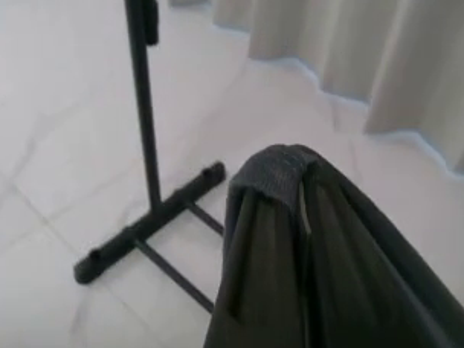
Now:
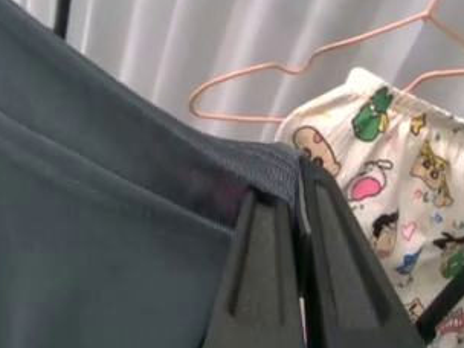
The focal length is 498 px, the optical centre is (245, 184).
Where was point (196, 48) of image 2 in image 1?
out of view
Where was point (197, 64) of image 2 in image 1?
out of view
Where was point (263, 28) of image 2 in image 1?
out of view
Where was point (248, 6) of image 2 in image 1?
out of view
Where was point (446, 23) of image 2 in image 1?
out of view
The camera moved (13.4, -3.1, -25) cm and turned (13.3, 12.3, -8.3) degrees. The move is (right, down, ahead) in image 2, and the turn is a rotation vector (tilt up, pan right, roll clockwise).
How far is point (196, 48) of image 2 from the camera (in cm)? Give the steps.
Same point in image 1: out of view, so can't triangulate
Depth ≈ 147.0 cm
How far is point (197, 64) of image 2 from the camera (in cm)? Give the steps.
Same point in image 1: out of view, so can't triangulate
Depth ≈ 149.8 cm
